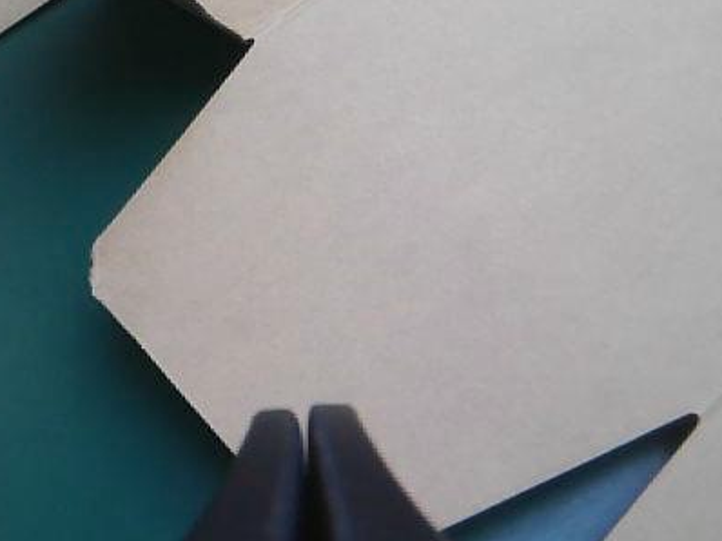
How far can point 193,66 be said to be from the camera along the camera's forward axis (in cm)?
30.9

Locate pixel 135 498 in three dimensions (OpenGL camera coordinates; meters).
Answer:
(-0.060, -0.061, -0.237)

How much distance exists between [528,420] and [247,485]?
0.544 feet

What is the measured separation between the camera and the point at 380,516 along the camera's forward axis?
8.9 cm

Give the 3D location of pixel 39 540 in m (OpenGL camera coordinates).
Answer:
(-0.084, -0.071, -0.233)

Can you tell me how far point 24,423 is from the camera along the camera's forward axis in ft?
0.81

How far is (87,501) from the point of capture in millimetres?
238

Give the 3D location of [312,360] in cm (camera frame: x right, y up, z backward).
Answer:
(-1.4, -2.6, -25.9)

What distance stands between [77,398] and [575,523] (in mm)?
138

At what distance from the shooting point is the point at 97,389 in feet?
0.83

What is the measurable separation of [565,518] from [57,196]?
179 millimetres

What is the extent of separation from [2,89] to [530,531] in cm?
22.2

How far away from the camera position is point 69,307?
0.867 feet

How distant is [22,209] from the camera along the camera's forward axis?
28.1cm

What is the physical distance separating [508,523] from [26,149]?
19.0 centimetres

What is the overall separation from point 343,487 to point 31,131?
239mm

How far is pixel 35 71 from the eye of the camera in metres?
0.31

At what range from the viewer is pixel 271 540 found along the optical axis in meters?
0.09
